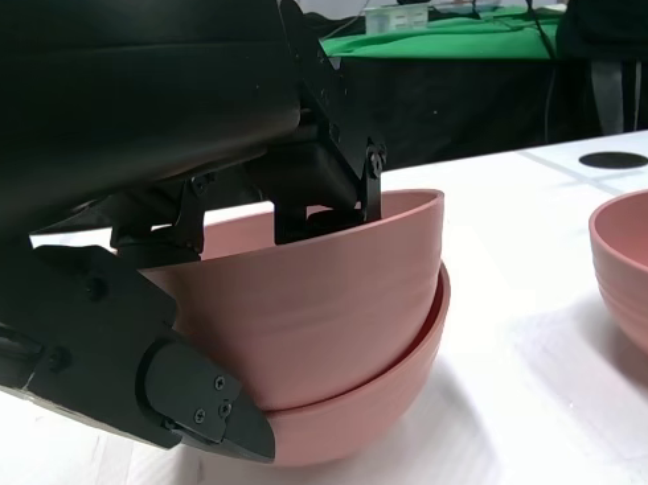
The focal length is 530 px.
The picture puts the green-covered table @ [475, 36] at a depth of thirty-four inches.
From the lens, the spot at pixel [598, 431] is about eight inches away.
The spot at pixel [425, 135] is at a depth of thirty-four inches.
Looking at the spot at pixel [516, 473] and the spot at pixel [294, 33], the camera sits closer to the spot at pixel [294, 33].
Taking depth into account, the spot at pixel [266, 11] and the green-covered table @ [475, 36] are thirty-four inches apart.
